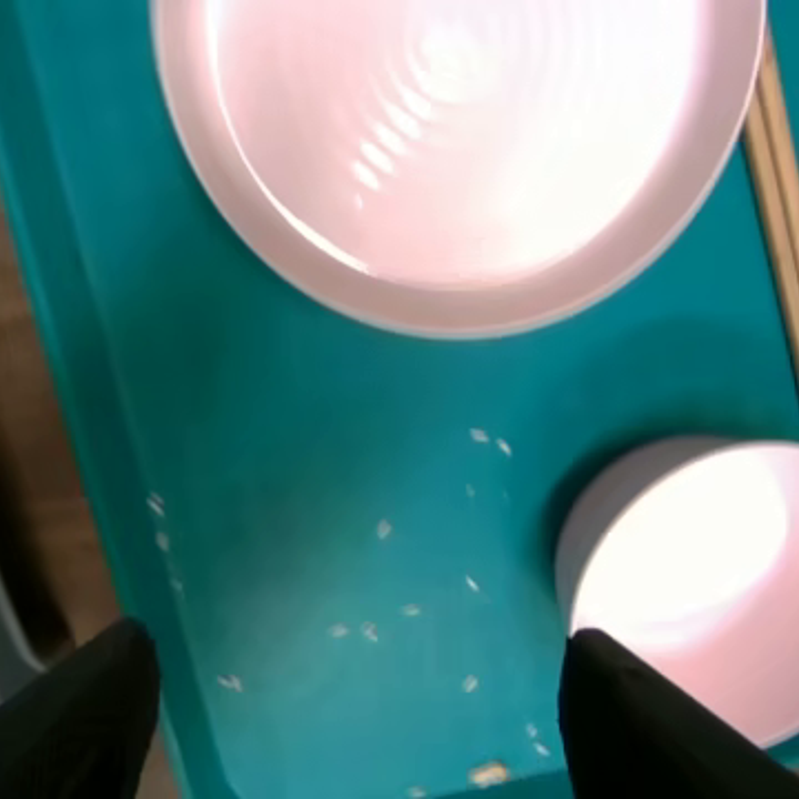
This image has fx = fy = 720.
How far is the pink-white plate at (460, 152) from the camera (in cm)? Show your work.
True size ≈ 17.1 cm
Edges: (196, 168), (720, 168)
Size in the image = 720 - 196 = 524 px
Depth = focal length × true size / size in the image = 720 × 17.1 / 524 = 23.5 cm
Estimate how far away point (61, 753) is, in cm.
6.6
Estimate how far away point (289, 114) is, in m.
0.23
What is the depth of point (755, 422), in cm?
27.8
